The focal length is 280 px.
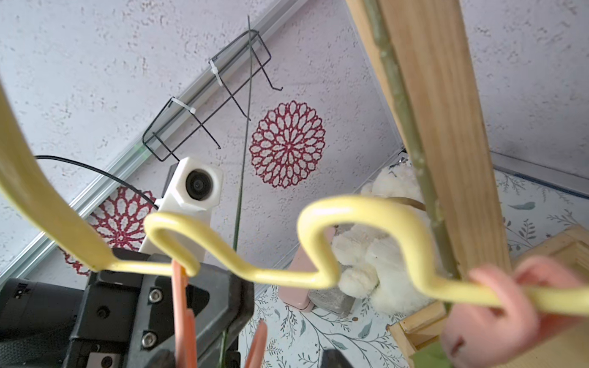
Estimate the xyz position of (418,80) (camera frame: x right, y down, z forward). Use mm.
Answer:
(73, -58, 192)

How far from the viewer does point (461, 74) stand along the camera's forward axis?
200mm

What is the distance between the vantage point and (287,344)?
0.495 metres

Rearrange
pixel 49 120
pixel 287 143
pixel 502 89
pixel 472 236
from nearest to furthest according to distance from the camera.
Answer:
1. pixel 472 236
2. pixel 49 120
3. pixel 502 89
4. pixel 287 143

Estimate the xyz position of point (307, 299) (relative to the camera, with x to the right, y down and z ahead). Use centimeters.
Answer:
(2.0, 19.4, 50.8)

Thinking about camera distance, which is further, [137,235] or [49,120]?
[137,235]

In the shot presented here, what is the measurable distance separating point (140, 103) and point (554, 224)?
2.034 ft

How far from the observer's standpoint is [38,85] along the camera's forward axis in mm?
365

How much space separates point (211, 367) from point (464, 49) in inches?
8.67

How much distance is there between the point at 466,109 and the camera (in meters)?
0.214

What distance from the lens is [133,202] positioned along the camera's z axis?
48.6 centimetres

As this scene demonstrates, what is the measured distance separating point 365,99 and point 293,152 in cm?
18.7

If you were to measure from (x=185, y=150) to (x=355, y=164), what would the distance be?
391mm

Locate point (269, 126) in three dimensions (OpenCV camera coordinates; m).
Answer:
(-0.053, -0.104, 0.562)

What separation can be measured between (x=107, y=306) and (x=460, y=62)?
0.248 metres

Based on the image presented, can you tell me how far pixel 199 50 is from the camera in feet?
1.504

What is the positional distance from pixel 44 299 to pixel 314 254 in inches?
7.74

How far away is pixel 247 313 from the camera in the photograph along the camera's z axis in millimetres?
116

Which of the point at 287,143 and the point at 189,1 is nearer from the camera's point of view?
the point at 189,1

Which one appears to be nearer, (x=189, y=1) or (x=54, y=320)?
(x=54, y=320)

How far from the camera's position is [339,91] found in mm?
612

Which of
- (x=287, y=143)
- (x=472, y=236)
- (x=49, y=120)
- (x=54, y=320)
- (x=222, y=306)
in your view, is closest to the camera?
(x=222, y=306)

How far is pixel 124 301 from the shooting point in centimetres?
14.6
